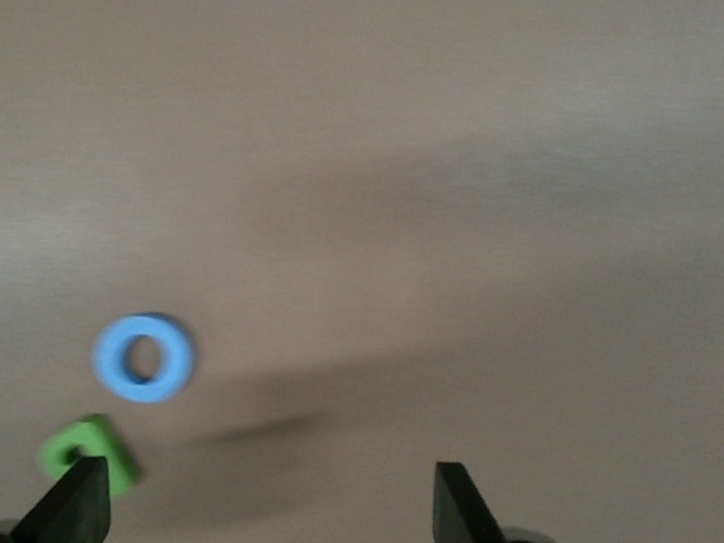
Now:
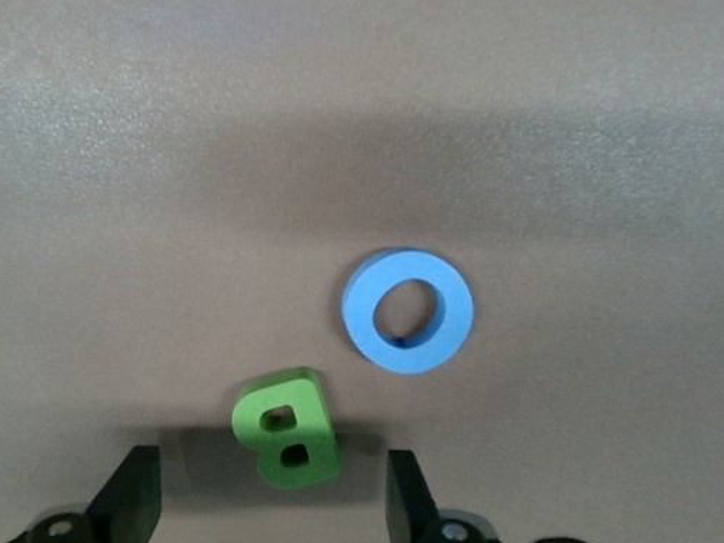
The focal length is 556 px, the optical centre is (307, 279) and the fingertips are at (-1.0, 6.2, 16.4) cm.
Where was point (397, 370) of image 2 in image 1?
[148, 401]
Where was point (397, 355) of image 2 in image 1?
[142, 390]
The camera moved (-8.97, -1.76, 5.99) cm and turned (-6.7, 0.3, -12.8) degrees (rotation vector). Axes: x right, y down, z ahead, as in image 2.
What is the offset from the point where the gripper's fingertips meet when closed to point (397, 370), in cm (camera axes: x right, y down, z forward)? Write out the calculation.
Match in image 1: (148, 401)
Lens distortion: small
Corrected for the turn = (148, 401) rotated by (6.7, -0.3, 12.8) degrees = (132, 297)
Parallax in x = 132 - 397 = -265 px
Pixels from centre = 132 - 307 = -175 px
Depth = (focal length * move right - pixels from centre * move ahead) / parallax = (556 * (-8.97) - (-175) * 5.99) / (-265) = (-4987.32 - (-1048.25)) / (-265) = -3939.07 / (-265) = 14.9 cm
Right of the camera = (x - centre x) * depth / focal length = (397 - 307) * 14.9 / 556 = 2.4 cm
Down from the camera = (y - centre y) * depth / focal length = (370 - 279) * 14.9 / 556 = 2.4 cm
Offset = (right, down, depth) - fingertips = (2.4, 2.4, 14.9) - (-1.0, 6.2, 16.4) = (3.4, -3.8, -1.5) cm
Between the fingers? no
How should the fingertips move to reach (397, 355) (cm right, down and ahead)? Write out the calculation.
Match in image 1: (142, 390)
Lens distortion: small
Corrected for the turn = (142, 390) rotated by (6.7, -0.3, 12.8) degrees = (128, 285)
Parallax in x = 128 - 397 = -269 px
Pixels from centre = 128 - 307 = -179 px
Depth = (focal length * move right - pixels from centre * move ahead) / parallax = (556 * (-8.97) - (-179) * 5.99) / (-269) = (-4987.32 - (-1072.21)) / (-269) = -3915.11 / (-269) = 14.6 cm
Right of the camera = (x - centre x) * depth / focal length = (397 - 307) * 14.6 / 556 = 2.4 cm
Down from the camera = (y - centre y) * depth / focal length = (355 - 279) * 14.6 / 556 = 2.0 cm
Offset = (right, down, depth) - fingertips = (2.4, 2.0, 14.6) - (-1.0, 6.2, 16.4) = (3.4, -4.2, -1.8) cm
Between the fingers? no
